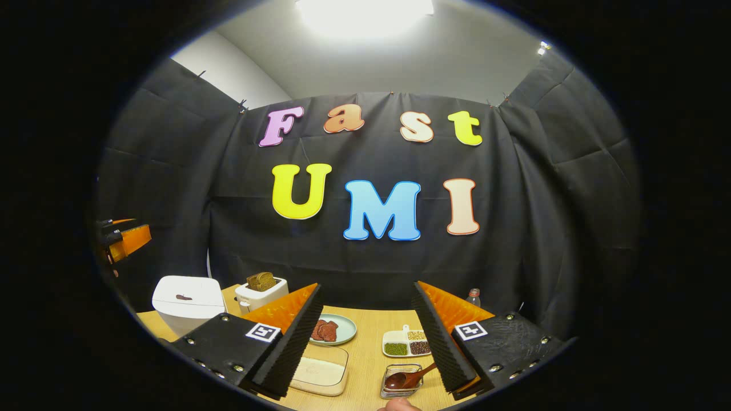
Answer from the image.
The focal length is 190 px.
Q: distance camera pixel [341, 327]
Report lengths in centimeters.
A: That's 51.1 centimeters.
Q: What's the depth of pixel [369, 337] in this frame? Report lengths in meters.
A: 0.466 meters, roughly.
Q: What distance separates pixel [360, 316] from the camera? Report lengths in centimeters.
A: The camera is 61.5 centimeters from pixel [360, 316].
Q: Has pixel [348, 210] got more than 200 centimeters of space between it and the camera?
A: no
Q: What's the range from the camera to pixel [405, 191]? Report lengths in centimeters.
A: 86.0 centimeters, roughly.
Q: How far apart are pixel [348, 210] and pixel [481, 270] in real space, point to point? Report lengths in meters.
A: It comes to 0.757 meters.
